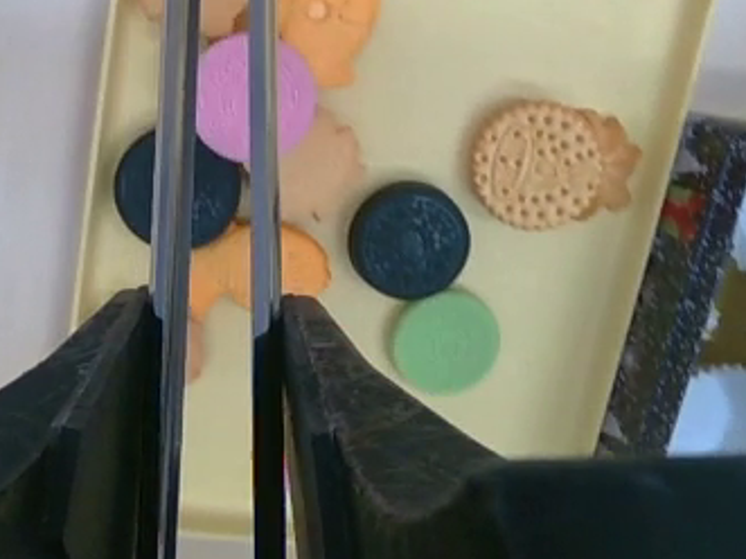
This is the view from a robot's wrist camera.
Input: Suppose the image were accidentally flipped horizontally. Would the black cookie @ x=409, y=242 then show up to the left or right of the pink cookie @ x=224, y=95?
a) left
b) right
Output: a
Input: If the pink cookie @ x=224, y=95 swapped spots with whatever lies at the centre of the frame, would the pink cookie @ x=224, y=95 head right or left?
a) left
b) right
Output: b
